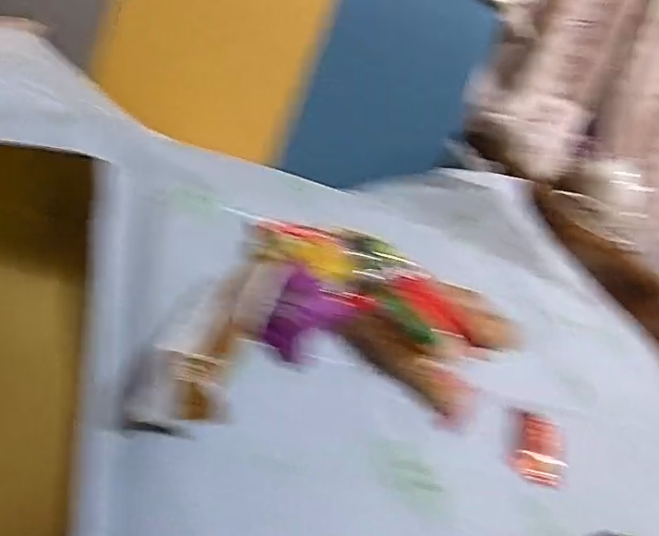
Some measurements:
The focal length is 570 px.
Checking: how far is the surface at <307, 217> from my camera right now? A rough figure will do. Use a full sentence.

From the viewpoint of this photo, the surface at <307, 217> is 0.54m away.

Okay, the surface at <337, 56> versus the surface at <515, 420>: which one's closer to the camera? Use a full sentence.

Checking the surface at <337, 56> against the surface at <515, 420>, the one with less depth is the surface at <515, 420>.

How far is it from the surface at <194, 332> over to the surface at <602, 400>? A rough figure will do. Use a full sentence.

Measured in 3D, the distance from the surface at <194, 332> to the surface at <602, 400> is 0.47m.

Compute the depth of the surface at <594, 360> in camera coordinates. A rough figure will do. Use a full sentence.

The camera is separated from the surface at <594, 360> by 0.65m.

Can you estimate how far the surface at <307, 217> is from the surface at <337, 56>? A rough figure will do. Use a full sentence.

The surface at <337, 56> and the surface at <307, 217> are 0.65m apart.

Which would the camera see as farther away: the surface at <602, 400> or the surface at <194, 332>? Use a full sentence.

Between the surface at <602, 400> and the surface at <194, 332>, the one lying at greater depth is the surface at <602, 400>.

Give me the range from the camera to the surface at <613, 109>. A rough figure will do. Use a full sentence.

The picture puts the surface at <613, 109> at a depth of 1.39m.

